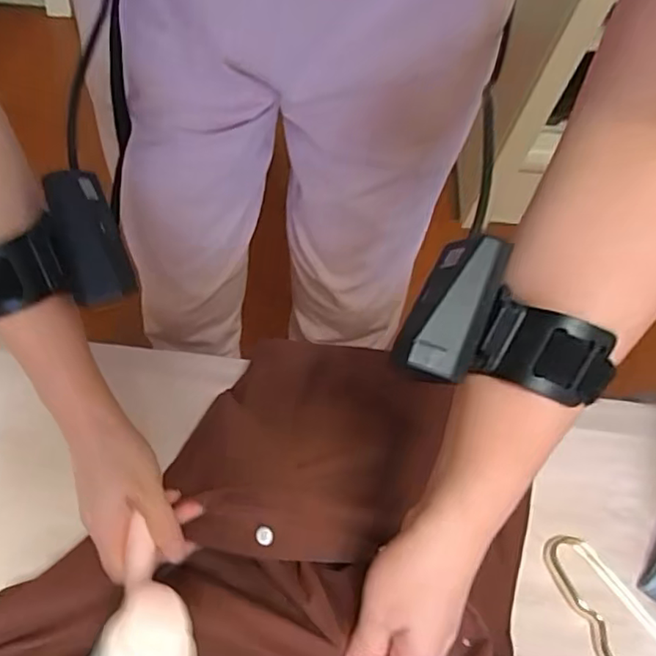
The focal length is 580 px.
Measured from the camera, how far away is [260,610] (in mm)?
355

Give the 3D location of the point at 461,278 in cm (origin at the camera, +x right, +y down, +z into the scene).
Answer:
(5.8, -1.7, 30.6)

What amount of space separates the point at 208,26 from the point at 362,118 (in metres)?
0.131

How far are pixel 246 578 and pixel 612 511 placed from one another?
13.21 inches

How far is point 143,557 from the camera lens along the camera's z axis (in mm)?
318

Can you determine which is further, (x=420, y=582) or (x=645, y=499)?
(x=645, y=499)

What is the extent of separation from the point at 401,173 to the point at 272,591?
0.357 metres

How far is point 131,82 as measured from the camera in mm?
471

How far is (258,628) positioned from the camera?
349mm

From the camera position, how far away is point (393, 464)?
51.0cm

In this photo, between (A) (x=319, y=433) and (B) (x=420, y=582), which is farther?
(A) (x=319, y=433)

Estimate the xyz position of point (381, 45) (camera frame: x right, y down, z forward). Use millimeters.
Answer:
(27, -186, 484)

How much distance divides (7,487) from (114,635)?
0.759ft

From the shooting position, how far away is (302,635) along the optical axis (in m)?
0.346

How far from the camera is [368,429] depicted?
528 millimetres

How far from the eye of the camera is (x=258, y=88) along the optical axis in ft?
1.650

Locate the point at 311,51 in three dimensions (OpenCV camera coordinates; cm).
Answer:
(-2.2, -18.6, 48.0)

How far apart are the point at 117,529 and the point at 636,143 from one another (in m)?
0.318

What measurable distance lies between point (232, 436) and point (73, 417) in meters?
0.146

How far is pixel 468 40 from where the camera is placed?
1.621 feet
